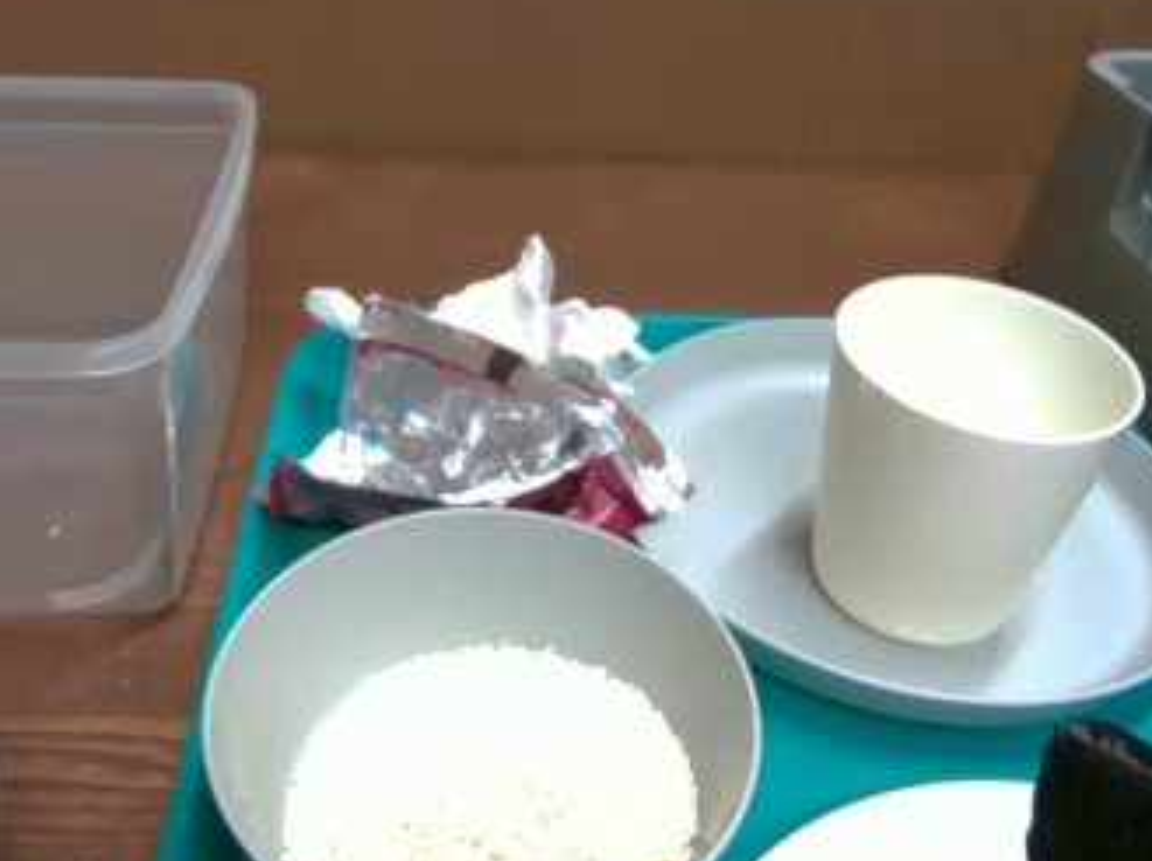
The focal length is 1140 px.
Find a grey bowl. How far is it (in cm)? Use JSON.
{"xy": [449, 579], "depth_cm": 30.3}
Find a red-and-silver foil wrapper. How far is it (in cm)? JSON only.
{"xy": [474, 428], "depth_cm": 34.3}
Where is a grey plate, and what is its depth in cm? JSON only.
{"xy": [730, 390], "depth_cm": 42.4}
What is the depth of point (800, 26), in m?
0.59
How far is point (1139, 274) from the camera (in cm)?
43.0
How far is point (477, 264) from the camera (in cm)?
51.9
